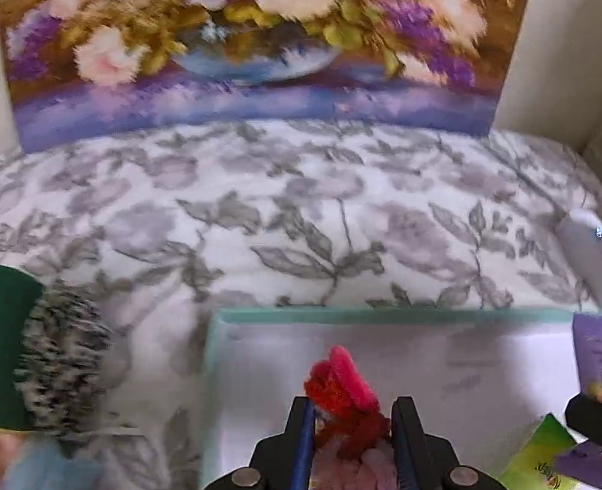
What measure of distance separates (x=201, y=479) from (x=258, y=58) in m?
0.365

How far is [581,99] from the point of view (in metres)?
0.420

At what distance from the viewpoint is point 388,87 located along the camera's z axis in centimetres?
37.2

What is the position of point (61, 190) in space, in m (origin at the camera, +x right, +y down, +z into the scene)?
(-0.245, -0.066, 0.318)

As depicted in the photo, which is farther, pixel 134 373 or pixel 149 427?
pixel 134 373

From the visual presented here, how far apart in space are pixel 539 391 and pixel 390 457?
0.164 meters

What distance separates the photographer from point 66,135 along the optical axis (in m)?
0.369

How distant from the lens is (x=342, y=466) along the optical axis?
10.5 cm

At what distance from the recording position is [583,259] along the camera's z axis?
0.272 meters

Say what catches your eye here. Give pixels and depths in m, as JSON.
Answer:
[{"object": "green packet", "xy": [539, 457], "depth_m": 0.145}, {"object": "red-and-pink fuzzy scrunchie", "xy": [344, 387], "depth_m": 0.113}, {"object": "mint-rimmed tray", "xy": [208, 375], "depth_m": 0.202}]

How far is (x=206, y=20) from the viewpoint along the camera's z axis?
31.5 centimetres

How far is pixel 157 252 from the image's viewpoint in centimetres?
26.5

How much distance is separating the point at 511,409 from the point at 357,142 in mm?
288

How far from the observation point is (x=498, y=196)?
33.2 centimetres

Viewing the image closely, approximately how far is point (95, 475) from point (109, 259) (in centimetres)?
15.8

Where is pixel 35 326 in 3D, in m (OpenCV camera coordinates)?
(-0.151, 0.036, 0.164)

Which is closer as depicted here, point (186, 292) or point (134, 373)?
point (134, 373)

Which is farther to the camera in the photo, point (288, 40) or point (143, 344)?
point (288, 40)
